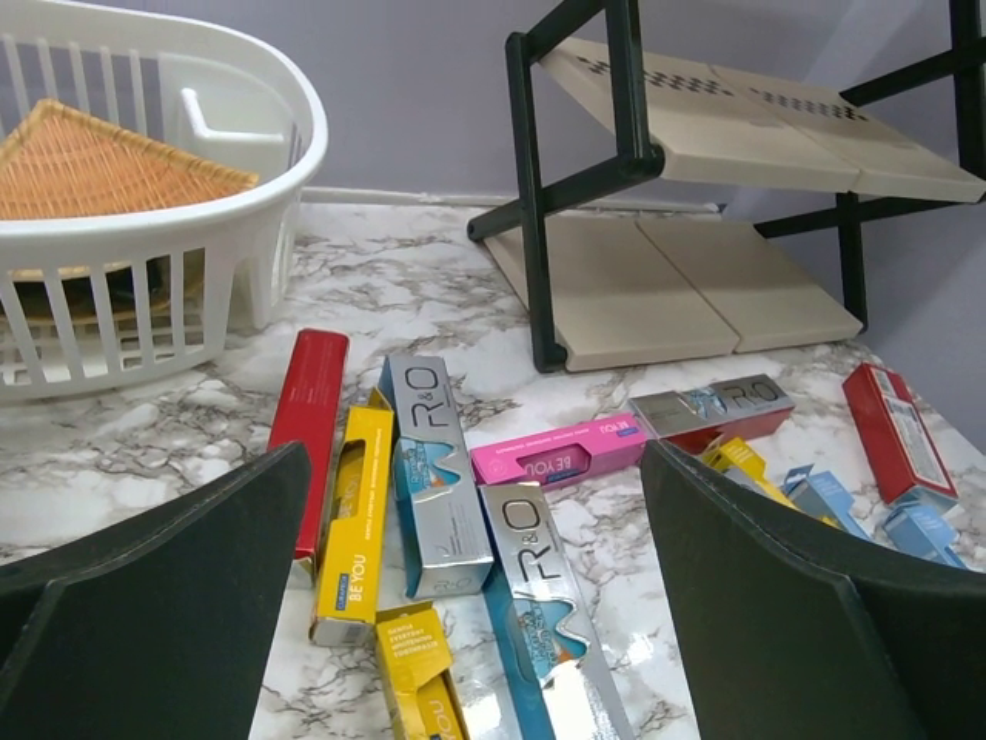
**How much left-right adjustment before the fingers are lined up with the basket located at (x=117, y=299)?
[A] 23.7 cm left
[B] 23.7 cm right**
A

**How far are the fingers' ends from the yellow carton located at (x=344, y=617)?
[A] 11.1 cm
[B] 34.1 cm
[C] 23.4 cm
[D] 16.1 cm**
C

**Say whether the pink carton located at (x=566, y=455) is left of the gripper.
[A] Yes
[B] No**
B

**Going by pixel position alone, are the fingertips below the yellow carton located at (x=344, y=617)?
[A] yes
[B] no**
B

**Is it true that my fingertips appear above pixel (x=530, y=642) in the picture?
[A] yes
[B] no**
A

